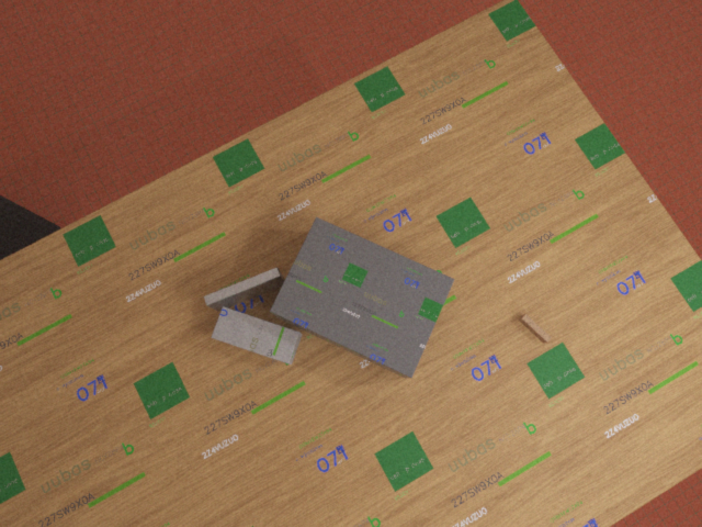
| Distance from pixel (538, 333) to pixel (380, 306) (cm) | 25.7 |
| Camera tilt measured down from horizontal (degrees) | 78 |
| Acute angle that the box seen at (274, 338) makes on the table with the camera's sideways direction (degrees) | 18 |
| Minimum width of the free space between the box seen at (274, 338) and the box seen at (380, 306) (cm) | 0.6 |
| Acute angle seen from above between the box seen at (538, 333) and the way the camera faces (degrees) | 44 |
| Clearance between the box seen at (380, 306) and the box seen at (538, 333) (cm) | 12.3 |
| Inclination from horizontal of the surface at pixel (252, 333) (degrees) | 0 |
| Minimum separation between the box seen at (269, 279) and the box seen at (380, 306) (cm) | 1.2 |
